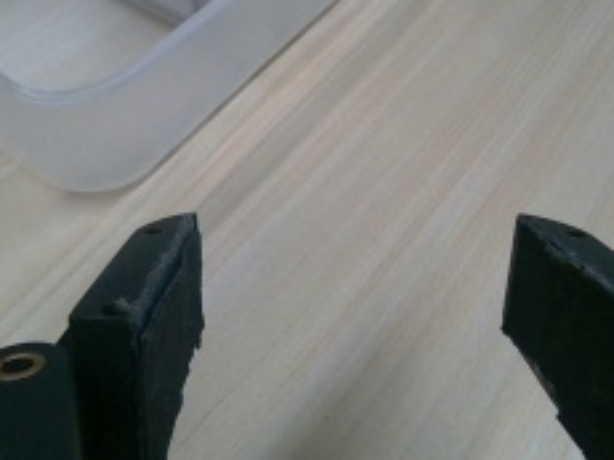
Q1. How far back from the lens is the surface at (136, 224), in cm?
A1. The distance from the camera to the surface at (136, 224) is 17.6 centimeters.

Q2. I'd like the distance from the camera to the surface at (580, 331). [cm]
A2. From where the picture was taken, the surface at (580, 331) is about 8.0 centimeters away.

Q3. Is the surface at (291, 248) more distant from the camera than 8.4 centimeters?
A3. yep

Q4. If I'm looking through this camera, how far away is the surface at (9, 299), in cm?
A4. The distance between the lens and the surface at (9, 299) is 16.1 centimeters.

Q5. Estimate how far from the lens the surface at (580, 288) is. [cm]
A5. The surface at (580, 288) appears at a camera distance of 8.0 centimeters.

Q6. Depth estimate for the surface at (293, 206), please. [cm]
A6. From the viewpoint of this photo, the surface at (293, 206) is 18.4 centimeters away.

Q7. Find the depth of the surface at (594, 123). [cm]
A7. The scene depth at the surface at (594, 123) is 21.2 centimeters.

